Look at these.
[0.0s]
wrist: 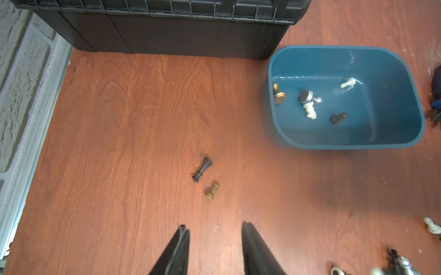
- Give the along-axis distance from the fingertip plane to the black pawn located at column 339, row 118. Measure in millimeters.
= 213
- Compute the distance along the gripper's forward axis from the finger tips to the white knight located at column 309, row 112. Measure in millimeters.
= 224
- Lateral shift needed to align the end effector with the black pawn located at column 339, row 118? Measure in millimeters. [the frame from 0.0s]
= right by 230
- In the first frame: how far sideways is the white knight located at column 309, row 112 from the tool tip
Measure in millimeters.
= right by 178
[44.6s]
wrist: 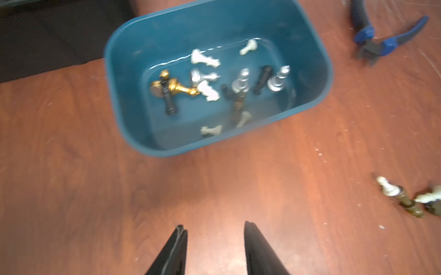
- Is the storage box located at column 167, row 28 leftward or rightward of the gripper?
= left
